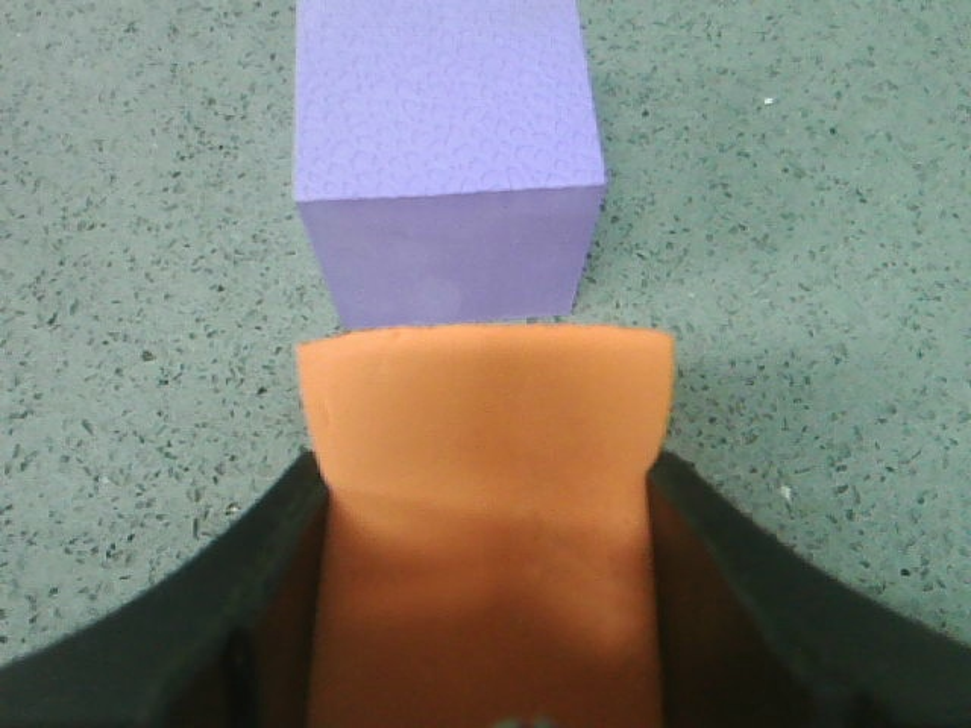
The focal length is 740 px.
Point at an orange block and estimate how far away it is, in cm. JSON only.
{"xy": [487, 454], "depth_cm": 10.3}
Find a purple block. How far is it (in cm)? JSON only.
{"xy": [449, 175], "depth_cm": 14.4}
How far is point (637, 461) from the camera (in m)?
0.106
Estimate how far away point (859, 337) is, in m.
0.196
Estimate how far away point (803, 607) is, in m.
0.074
